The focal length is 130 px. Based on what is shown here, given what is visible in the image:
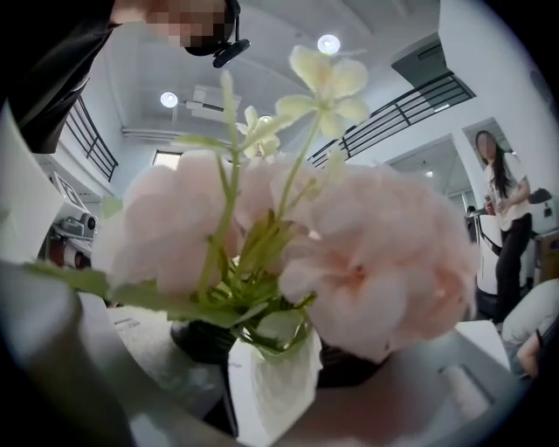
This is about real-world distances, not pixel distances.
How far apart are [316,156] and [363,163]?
1.756 metres

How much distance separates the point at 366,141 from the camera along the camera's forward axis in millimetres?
2505

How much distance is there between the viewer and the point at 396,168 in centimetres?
244.0

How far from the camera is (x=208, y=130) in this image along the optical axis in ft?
12.939

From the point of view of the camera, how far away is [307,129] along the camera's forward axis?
409.1cm

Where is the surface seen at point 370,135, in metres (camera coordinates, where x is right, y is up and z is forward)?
(2.120, 2.045, 2.388)

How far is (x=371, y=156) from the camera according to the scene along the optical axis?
2294 mm

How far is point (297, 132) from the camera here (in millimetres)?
4504

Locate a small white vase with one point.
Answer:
(270, 385)

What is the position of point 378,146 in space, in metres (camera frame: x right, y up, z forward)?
(2.048, 1.599, 2.133)

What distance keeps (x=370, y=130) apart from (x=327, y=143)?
53.89 inches

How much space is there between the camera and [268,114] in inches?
169.79

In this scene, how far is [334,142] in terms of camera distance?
326.8 cm
